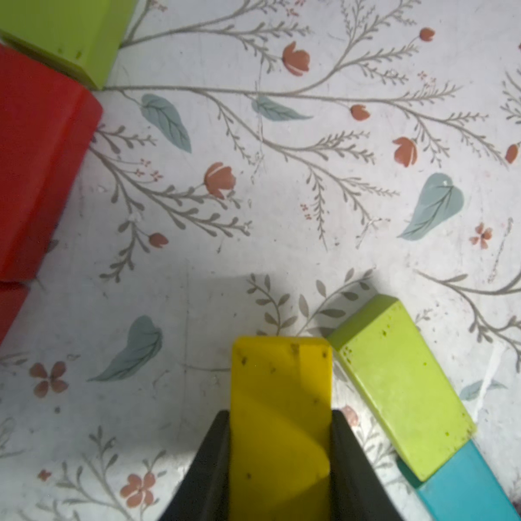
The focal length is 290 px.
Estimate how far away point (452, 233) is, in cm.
12.6
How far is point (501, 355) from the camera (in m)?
0.132
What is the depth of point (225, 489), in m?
0.082
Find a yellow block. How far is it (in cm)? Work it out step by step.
Location: (280, 380)
Opposite edges: (230, 428), (329, 429)
Size in pixels = √((329 - 230)² + (429 - 428)²) = 99 px
True size ≈ 2.7 cm
Distance = focal length × true size / size in pixels = 290 × 2.7 / 99 = 7.9 cm
